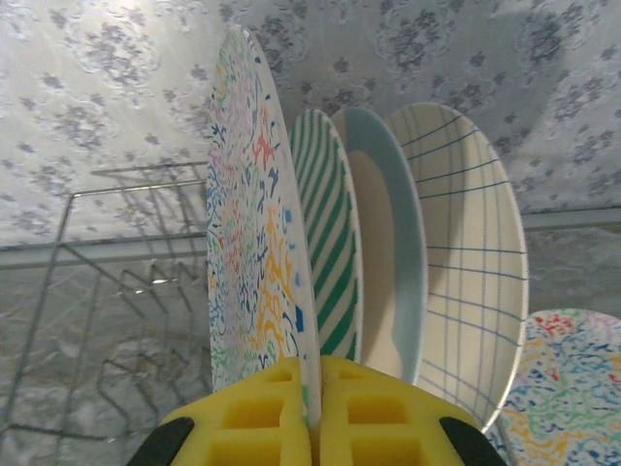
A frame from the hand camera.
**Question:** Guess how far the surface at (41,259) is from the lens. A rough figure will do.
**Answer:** Depth: 449 millimetres.

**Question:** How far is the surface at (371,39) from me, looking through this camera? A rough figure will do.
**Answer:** It's roughly 294 millimetres from the lens.

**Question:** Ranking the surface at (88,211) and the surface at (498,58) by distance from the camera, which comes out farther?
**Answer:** It's the surface at (88,211).

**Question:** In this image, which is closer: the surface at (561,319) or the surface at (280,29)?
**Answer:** The surface at (280,29) is closer.

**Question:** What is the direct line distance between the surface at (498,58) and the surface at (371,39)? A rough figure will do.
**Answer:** Around 114 millimetres, point to point.

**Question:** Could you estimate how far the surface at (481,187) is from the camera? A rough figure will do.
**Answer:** It's about 213 millimetres away.

